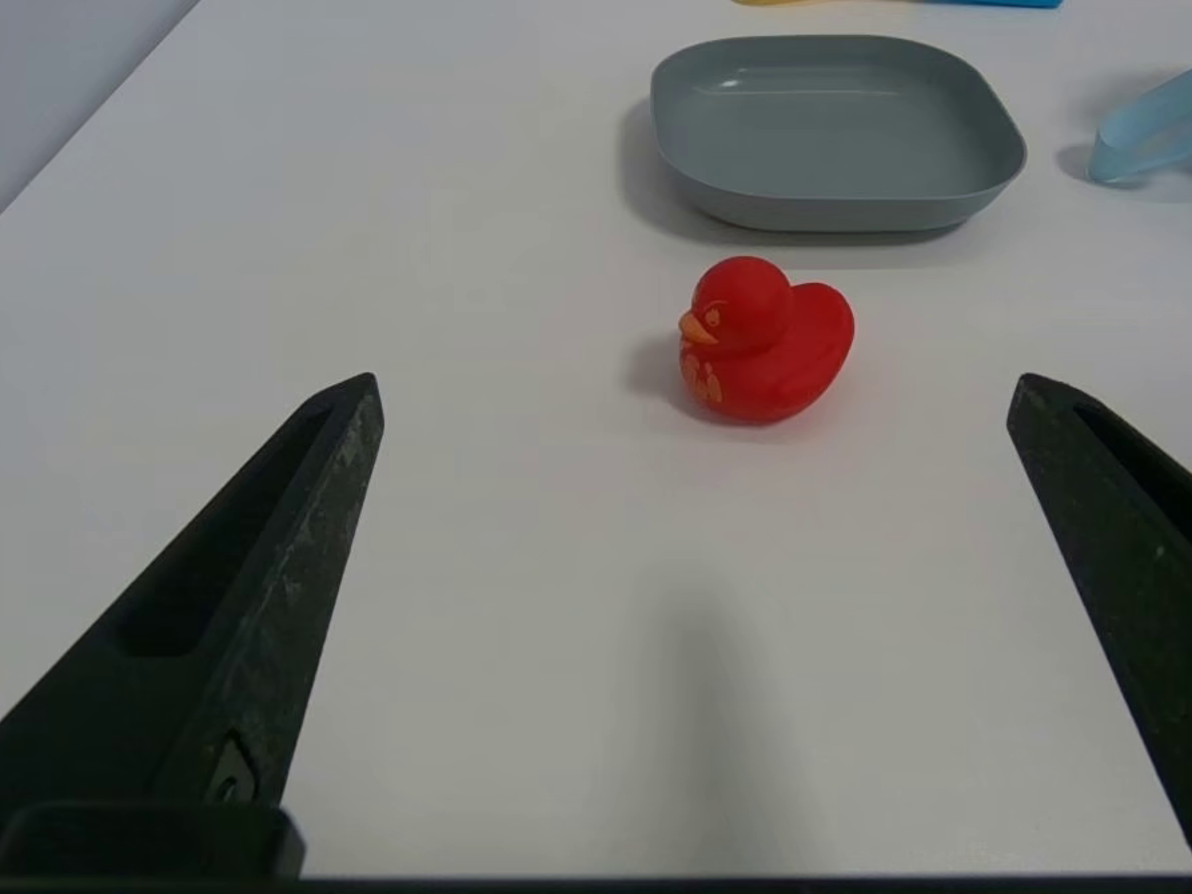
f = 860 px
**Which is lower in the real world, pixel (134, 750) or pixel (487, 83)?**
Pixel (487, 83)

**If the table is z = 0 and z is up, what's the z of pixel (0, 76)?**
3.4 cm

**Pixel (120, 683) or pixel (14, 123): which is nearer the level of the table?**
Pixel (14, 123)

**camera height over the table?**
17.4 cm

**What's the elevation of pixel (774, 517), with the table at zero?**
0.0 cm

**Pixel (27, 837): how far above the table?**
11.5 cm

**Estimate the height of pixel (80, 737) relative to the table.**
11.1 cm

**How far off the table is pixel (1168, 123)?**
2.2 cm

